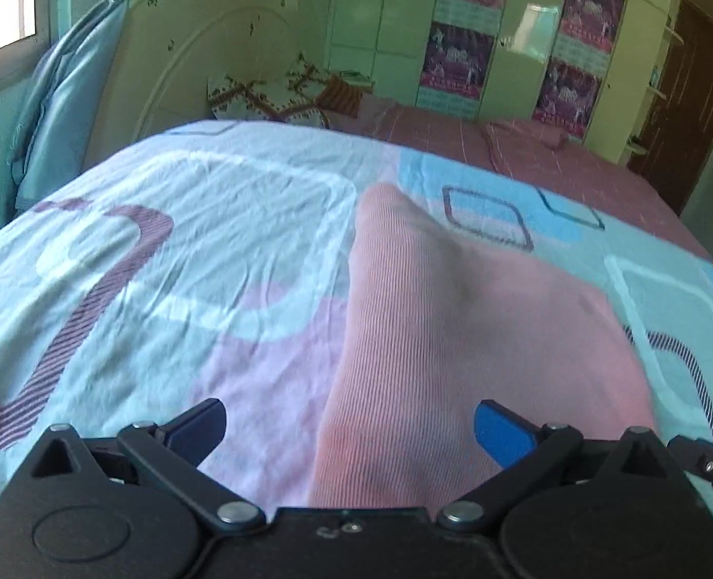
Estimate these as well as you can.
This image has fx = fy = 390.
camera range to the spot at pixel (42, 244)	26 cm
depth reading for the spot at pixel (605, 450)	8 cm
the spot at pixel (617, 47) depth (from camera)	162 cm
lens-to-spot at pixel (509, 86) distance	201 cm
distance from the spot at pixel (509, 86) to the spot at pixel (455, 470)	248 cm
the spot at pixel (619, 235) range from camera	49 cm
